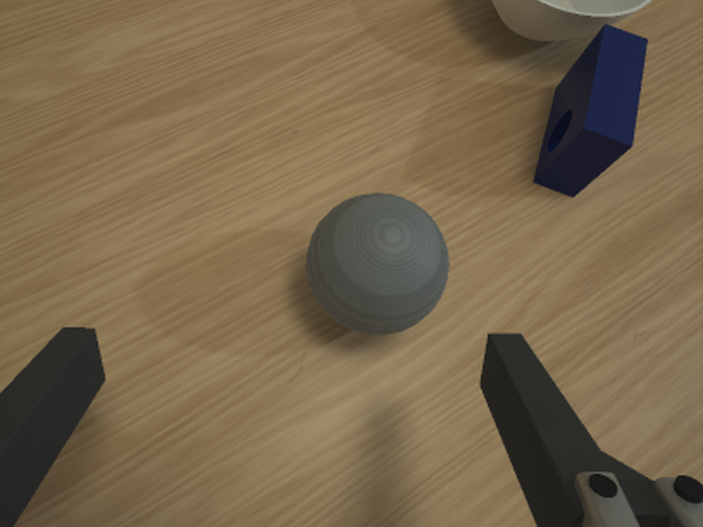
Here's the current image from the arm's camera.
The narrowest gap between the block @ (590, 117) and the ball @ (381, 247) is 81 mm.
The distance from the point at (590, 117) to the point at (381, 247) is 122 mm.
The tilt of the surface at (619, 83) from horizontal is 0 degrees.
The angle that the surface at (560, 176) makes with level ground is 90 degrees.
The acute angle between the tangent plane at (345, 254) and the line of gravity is 53 degrees.
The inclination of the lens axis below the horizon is 67 degrees.
